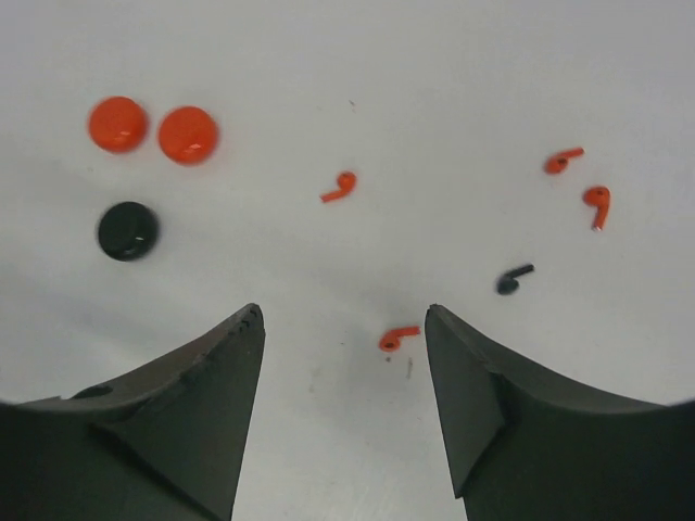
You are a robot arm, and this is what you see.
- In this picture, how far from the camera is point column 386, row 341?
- roughly 30.3 cm
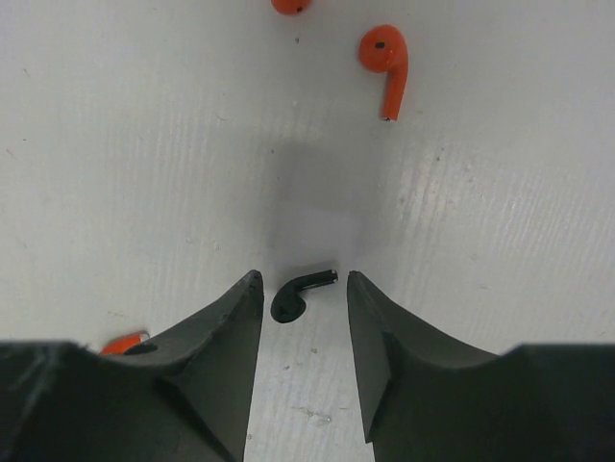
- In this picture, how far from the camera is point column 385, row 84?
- roughly 14.1 cm
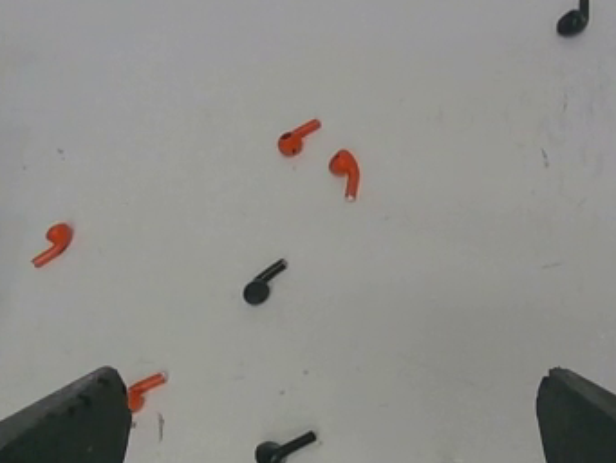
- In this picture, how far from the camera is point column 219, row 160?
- roughly 45.9 cm
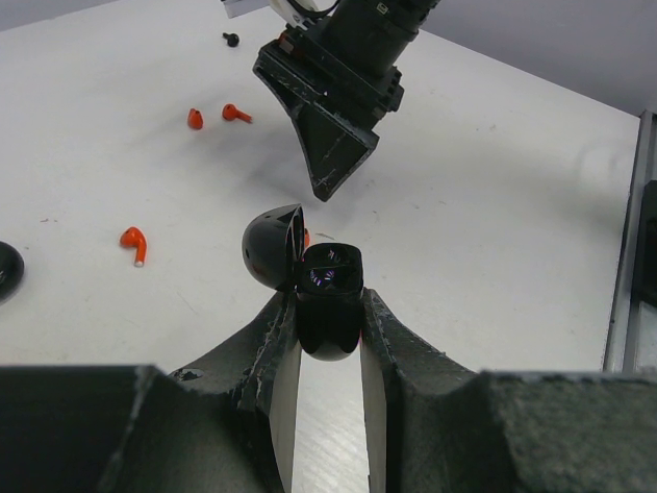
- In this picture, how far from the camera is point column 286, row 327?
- roughly 10.5 cm
